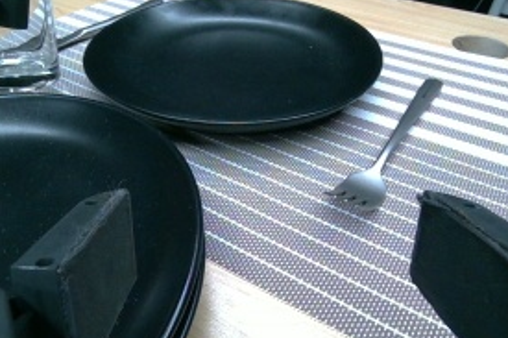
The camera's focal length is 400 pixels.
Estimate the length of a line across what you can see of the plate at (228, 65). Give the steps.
Physical size ~ 20.2 cm
Edge pixels: (84, 64), (381, 64)
Apparent size = 381 - 84 = 297 px
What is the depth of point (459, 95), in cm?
29.2
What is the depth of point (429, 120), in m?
0.269
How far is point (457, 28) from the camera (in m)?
0.383
